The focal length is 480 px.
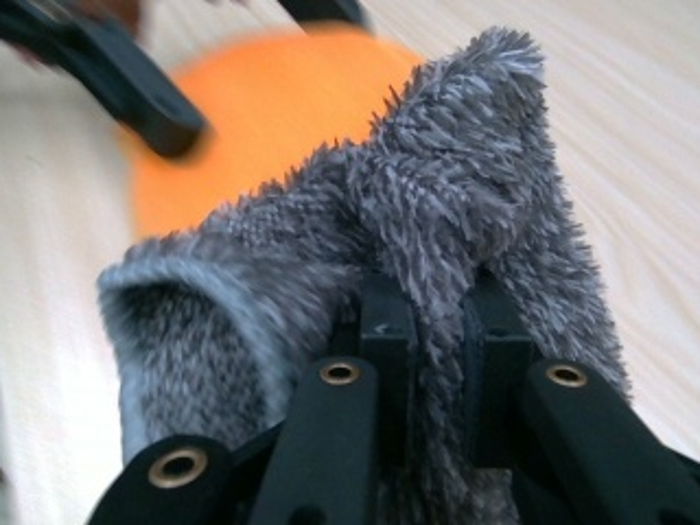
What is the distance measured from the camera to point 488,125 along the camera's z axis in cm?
8.8

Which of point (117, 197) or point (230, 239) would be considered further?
point (117, 197)

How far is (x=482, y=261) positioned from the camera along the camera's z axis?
0.297 ft

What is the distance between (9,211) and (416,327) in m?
0.227

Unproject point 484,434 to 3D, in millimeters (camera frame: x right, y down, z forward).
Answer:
(21, 27, 74)

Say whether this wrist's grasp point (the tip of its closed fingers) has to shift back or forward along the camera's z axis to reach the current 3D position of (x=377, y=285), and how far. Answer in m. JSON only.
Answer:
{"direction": "back", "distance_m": 0.022}

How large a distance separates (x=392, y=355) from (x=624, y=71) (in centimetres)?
31.6

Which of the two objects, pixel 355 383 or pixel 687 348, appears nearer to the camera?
pixel 355 383

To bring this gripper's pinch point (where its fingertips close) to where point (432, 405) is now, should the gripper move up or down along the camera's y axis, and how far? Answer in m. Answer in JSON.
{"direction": "down", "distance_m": 0.018}

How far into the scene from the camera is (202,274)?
0.306 feet

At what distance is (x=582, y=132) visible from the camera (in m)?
0.261

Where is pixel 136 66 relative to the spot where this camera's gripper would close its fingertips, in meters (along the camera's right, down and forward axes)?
(-0.070, -0.056, 0.012)

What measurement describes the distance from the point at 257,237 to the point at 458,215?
0.041 meters

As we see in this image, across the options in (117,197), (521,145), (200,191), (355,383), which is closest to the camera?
(355,383)

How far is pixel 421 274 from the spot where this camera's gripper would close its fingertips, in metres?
0.027

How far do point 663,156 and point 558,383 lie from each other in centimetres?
24.4

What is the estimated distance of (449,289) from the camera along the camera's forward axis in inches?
3.33

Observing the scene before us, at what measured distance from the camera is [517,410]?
0.070 metres

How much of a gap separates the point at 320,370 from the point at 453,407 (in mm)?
26

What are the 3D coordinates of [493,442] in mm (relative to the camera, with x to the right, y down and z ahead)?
(23, 29, 74)

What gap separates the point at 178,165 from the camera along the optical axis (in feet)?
0.497

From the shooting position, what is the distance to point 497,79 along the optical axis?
3.35 inches

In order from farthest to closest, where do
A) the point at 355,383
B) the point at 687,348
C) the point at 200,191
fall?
the point at 687,348
the point at 200,191
the point at 355,383

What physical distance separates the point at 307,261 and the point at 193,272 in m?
0.022

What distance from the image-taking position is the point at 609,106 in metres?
0.276

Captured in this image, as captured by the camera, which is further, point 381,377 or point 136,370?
point 136,370

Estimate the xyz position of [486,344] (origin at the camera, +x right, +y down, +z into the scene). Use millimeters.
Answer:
(21, 12, 70)
